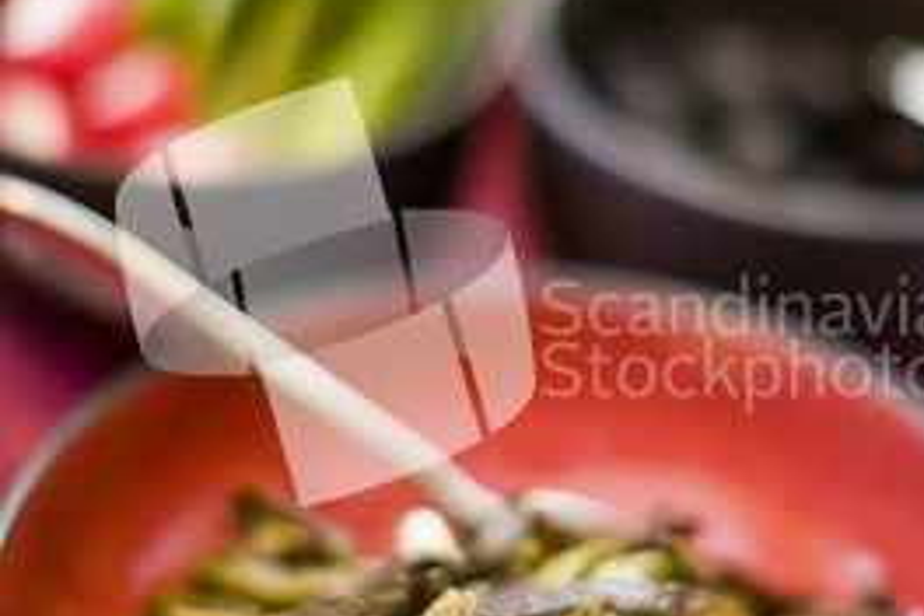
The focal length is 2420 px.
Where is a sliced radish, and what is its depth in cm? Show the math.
Pixel: (134, 99)
Endpoints: (78, 120), (190, 75)
Size in the image = √((190 - 78)² + (120 - 75)²) = 121 px
Real size ≈ 2.9 cm
Distance from the camera = focal length × real size / size in the image = 2420 × 2.9 / 121 = 58.0 cm
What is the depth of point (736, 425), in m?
0.521
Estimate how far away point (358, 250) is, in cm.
53.4
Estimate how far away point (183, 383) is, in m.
0.492
